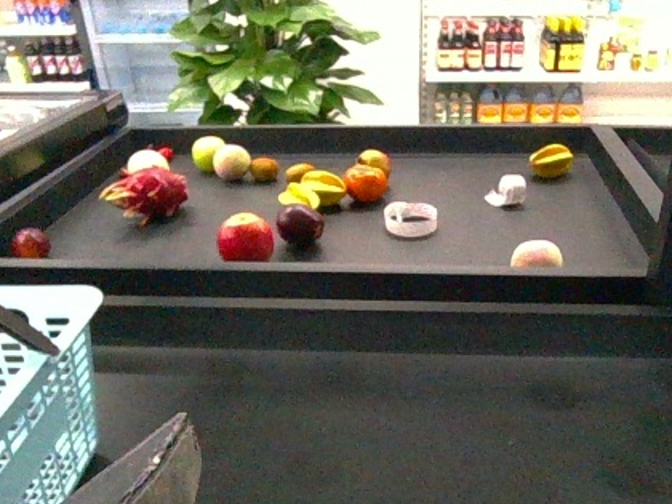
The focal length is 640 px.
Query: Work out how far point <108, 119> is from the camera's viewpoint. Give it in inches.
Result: Approximately 68.1 in.
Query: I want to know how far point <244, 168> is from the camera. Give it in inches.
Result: About 59.7 in.
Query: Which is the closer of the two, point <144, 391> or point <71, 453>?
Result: The nearer one is point <71, 453>.
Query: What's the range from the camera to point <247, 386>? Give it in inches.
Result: Approximately 31.9 in.
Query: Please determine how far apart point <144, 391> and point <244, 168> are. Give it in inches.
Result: Roughly 31.1 in in a straight line.
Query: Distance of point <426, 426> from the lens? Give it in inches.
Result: About 28.4 in from the camera.
